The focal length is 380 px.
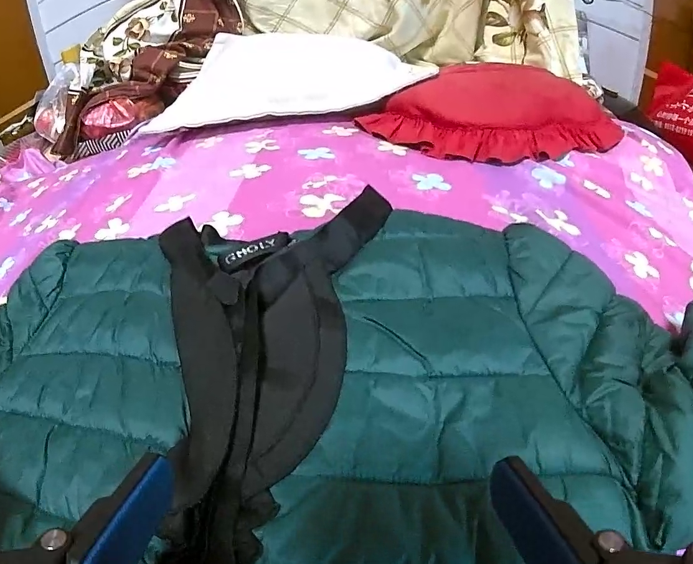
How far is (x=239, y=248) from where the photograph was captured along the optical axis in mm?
256

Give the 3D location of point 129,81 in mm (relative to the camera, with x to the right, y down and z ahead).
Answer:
(-455, -462, 652)

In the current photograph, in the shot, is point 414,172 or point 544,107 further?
point 544,107

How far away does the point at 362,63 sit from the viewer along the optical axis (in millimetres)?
511

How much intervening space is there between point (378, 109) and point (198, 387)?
44.5 cm

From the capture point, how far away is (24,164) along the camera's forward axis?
1.973 ft

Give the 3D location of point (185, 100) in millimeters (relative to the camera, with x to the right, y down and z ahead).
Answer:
(-242, -296, 514)

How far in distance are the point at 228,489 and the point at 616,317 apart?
23.0 cm

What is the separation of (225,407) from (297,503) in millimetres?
55

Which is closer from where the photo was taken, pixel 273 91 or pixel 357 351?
pixel 357 351

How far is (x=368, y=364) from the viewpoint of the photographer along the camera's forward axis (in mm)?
187

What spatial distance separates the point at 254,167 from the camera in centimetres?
41.4

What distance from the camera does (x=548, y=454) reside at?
0.139 meters

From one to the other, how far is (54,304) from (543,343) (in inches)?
13.07

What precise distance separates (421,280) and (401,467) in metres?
0.112

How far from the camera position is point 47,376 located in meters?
0.180

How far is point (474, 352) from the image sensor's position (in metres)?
0.185

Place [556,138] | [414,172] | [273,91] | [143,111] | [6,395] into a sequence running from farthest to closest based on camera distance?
[143,111], [273,91], [556,138], [414,172], [6,395]

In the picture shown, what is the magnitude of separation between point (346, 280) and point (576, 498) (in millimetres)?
171

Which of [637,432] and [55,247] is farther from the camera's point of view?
[55,247]

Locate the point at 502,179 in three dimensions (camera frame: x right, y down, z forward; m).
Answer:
(0.167, -0.115, 0.378)

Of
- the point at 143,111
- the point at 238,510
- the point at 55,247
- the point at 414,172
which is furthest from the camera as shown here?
the point at 143,111

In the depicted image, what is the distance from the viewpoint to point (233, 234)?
31.7cm
